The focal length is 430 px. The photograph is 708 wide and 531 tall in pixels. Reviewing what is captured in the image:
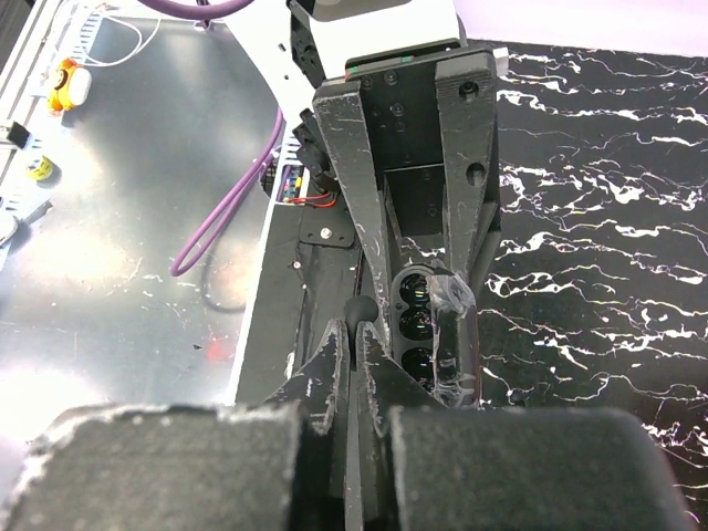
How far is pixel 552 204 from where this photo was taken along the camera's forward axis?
559mm

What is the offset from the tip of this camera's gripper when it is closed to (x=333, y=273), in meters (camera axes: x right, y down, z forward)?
(-0.029, -0.015, 0.390)

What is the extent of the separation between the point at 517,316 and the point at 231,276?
0.353 metres

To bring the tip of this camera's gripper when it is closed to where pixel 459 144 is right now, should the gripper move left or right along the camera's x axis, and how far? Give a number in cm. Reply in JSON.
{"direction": "right", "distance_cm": 4.3}

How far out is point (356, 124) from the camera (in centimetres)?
18.0

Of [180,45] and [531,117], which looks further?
[180,45]

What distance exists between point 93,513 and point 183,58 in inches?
29.66

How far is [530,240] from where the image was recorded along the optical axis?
1.788 feet

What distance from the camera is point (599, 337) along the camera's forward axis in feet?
1.656

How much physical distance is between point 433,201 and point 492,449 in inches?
7.98

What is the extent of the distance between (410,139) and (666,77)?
2.050ft

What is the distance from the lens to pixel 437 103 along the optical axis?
18.3cm

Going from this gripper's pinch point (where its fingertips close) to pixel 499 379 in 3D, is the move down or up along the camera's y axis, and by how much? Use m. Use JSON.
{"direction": "down", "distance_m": 0.106}

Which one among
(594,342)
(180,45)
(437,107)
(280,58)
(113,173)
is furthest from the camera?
(180,45)

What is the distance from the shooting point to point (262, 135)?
1.987 feet

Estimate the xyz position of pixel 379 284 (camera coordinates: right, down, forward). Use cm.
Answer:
(1.0, 0.7, 19.4)

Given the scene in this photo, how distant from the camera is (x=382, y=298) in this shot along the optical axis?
0.637ft

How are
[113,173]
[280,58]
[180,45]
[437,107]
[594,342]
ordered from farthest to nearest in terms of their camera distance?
[180,45] → [113,173] → [594,342] → [280,58] → [437,107]

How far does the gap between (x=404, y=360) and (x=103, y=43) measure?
752 millimetres

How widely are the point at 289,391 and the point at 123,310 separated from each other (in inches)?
20.91

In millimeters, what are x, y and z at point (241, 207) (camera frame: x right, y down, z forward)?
(-155, -83, 574)

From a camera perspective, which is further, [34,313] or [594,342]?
[34,313]

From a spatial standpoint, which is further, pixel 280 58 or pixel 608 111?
pixel 608 111

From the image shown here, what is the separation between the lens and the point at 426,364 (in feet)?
0.603

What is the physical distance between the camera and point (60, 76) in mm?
616

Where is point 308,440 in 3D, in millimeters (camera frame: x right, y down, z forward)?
(-5, 17, 43)

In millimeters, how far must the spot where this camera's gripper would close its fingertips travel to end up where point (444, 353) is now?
39
